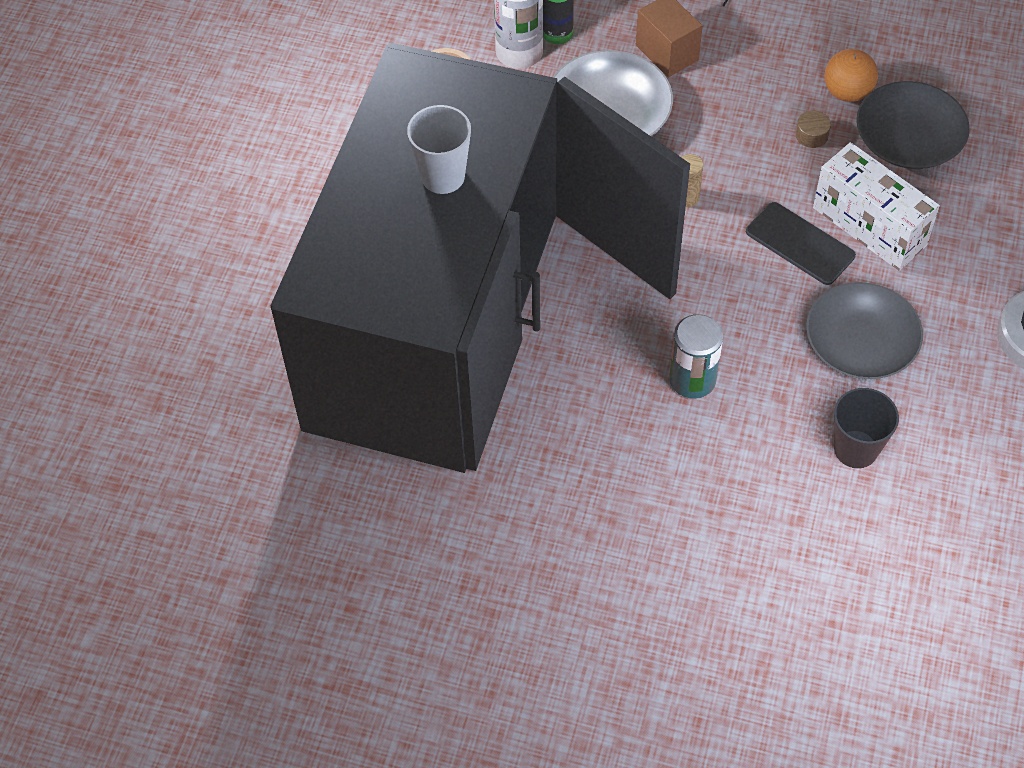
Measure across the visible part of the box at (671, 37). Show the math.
Physical size ≈ 12.1 cm
Edges: (642, 8), (695, 61)
Apparent size = √((695 - 642)² + (61 - 8)²) = 75 px
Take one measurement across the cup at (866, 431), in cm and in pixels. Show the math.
Physical size ≈ 10.6 cm
Edges: (866, 388), (866, 466)
Apparent size = 466 - 388 = 78 px
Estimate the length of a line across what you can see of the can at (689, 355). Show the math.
Physical size ≈ 6.3 cm
Edges: (672, 353), (719, 359)
Apparent size = √((719 - 672)² + (359 - 353)²) = 47 px
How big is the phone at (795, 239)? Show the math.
Physical size ≈ 15.2 cm
Edges: (758, 216), (843, 270)
Apparent size = √((843 - 758)² + (270 - 216)²) = 101 px
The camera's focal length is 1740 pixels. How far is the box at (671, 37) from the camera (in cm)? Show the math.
Depth = focal length · physical size / apparent size = 1740 · 12.1 / 75 = 280.7 cm
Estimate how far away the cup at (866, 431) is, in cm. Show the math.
Depth = focal length · physical size / apparent size = 1740 · 10.6 / 78 = 236.5 cm
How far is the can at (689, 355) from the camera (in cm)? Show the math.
Depth = focal length · physical size / apparent size = 1740 · 6.3 / 47 = 233.2 cm
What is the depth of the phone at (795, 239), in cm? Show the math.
Depth = focal length · physical size / apparent size = 1740 · 15.2 / 101 = 261.9 cm
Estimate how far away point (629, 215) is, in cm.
244.1
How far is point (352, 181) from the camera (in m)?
2.261
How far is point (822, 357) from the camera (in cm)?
242.9
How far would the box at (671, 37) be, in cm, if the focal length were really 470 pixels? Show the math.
Depth = focal length · physical size / apparent size = 470 · 12.1 / 75 = 75.8 cm
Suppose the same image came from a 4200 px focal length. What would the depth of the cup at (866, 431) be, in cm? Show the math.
Depth = focal length · physical size / apparent size = 4200 · 10.6 / 78 = 570.8 cm
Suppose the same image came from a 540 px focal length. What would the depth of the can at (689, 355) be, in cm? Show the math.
Depth = focal length · physical size / apparent size = 540 · 6.3 / 47 = 72.4 cm
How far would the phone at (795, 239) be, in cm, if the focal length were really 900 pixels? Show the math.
Depth = focal length · physical size / apparent size = 900 · 15.2 / 101 = 135.4 cm
